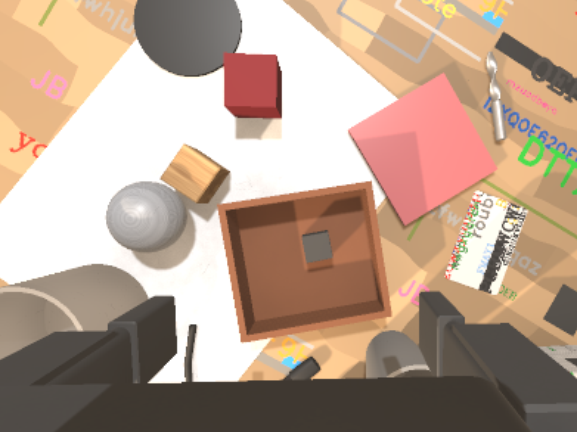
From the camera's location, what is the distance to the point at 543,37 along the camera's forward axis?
1.028ft

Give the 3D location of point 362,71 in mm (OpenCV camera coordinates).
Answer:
(69, -128, 330)

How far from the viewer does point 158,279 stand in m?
0.353

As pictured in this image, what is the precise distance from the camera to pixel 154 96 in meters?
0.348

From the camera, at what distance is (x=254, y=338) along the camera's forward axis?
307mm

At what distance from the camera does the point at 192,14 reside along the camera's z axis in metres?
0.339

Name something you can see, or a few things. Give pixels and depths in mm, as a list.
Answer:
- cube (316, 246): 313 mm
- block (195, 174): 313 mm
- USB stick (304, 370): 335 mm
- ball (146, 217): 296 mm
- mug (33, 316): 347 mm
- tile (422, 149): 319 mm

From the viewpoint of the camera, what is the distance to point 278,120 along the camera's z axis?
339 mm

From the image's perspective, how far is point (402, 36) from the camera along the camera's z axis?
32.7cm

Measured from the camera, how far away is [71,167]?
357mm
